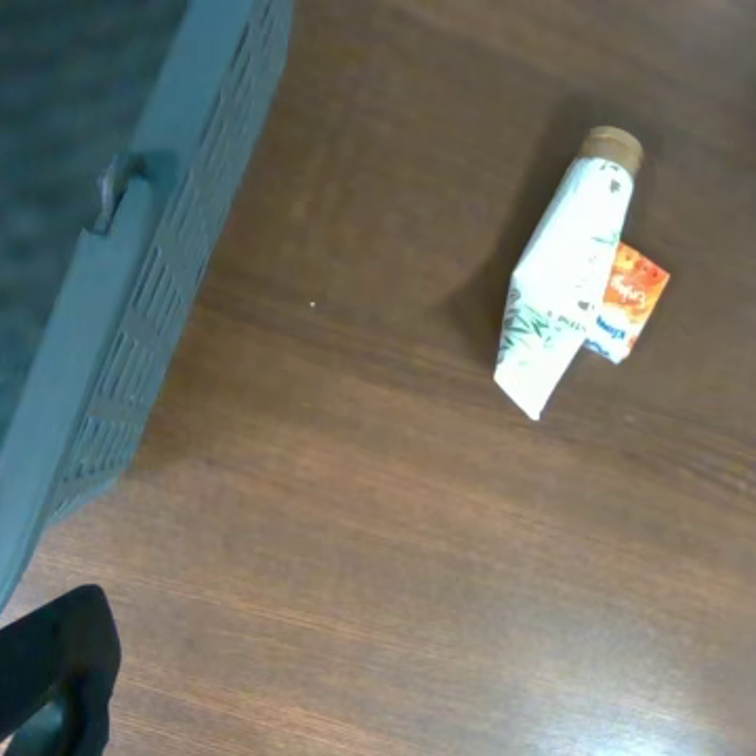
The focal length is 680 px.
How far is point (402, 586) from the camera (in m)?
0.467
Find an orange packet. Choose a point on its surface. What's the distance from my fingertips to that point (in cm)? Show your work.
Where the fingertips would meet: at (450, 621), depth ≈ 9.5 cm
Orange packet: at (639, 280), depth ≈ 50.1 cm
Ahead = object depth - fingertip depth = 50.1 - 9.5 = 40.6 cm
Right of the fingertips ≈ 13.5 cm
Down from the fingertips ≈ -10.7 cm
Straight-line distance = √(ahead² + right² + down²) = √(40.6² + 13.5² + (-10.7)²) = 44.1 cm
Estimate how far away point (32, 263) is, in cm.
43.8
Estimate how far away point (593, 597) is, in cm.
49.3
